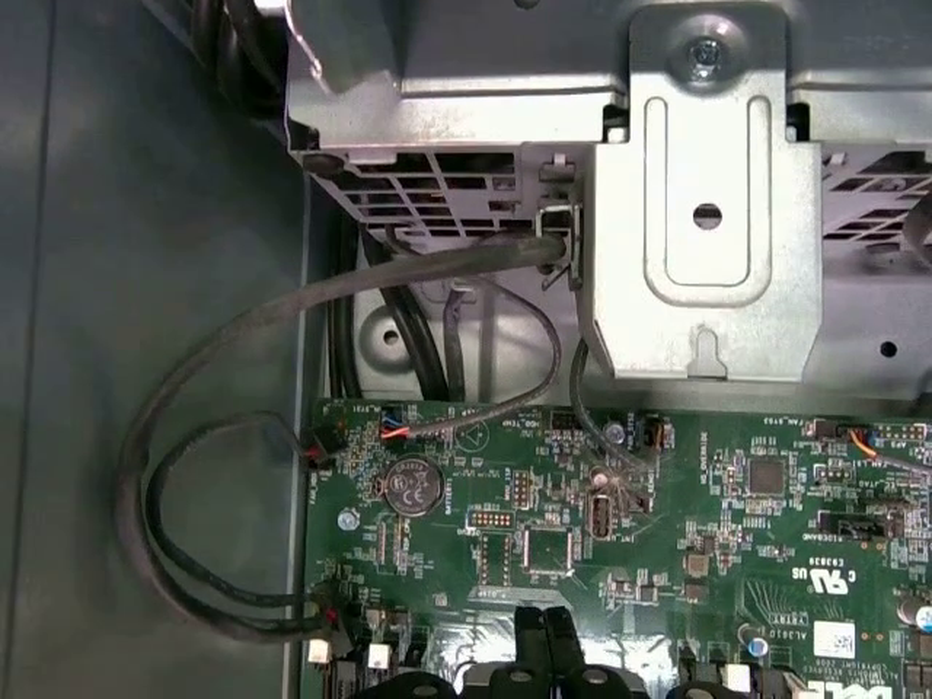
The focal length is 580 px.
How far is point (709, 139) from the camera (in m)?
0.126
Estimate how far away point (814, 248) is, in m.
0.122
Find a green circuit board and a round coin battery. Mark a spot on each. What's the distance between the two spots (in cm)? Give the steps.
Green circuit board: at (584, 538), depth ≈ 20.3 cm
Round coin battery: at (412, 485), depth ≈ 20.4 cm
Gap in the image plane ≈ 6.3 cm
Depth gap = 20.4 − 20.3 = 0.1 cm
Total distance = √(gap in the image plane² + depth gap²) = √(6.3² + 0.1²) = 6.3 cm
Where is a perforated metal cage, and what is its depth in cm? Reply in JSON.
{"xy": [437, 185], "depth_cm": 16.5}
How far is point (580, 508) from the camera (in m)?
0.203
